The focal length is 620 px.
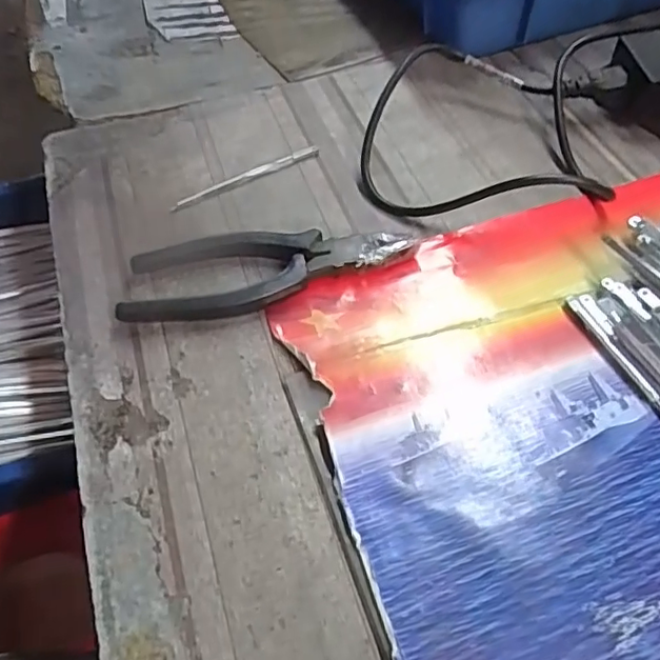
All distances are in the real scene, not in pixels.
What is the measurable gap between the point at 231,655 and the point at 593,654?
142 mm

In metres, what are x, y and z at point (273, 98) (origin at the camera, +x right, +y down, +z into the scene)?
(-0.043, -0.174, 0.454)

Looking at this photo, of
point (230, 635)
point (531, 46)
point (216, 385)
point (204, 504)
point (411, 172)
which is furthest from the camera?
point (531, 46)

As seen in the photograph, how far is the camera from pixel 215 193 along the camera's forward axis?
39.7 cm

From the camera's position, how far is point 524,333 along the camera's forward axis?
33.7 cm

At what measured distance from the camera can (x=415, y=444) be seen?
302mm

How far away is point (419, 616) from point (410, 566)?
0.019 metres

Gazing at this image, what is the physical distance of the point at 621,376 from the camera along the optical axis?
1.055 feet

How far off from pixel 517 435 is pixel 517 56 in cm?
32.9

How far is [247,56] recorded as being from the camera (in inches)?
19.00

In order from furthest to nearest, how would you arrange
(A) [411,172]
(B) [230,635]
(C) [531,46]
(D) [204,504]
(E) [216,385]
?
(C) [531,46]
(A) [411,172]
(E) [216,385]
(D) [204,504]
(B) [230,635]

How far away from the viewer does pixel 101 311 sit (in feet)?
1.135

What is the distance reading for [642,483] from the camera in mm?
291

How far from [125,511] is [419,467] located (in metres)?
0.135

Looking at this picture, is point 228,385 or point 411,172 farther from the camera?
point 411,172

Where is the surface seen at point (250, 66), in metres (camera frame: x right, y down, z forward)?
(-0.063, -0.208, 0.475)

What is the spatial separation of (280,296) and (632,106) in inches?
11.02

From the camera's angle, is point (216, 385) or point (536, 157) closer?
point (216, 385)

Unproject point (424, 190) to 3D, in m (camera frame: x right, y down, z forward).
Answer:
(0.063, -0.093, 0.404)

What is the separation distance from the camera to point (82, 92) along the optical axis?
0.456 m

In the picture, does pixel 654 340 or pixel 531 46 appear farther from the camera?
pixel 531 46

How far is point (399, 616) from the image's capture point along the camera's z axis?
26.0cm

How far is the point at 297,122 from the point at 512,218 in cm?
16.5
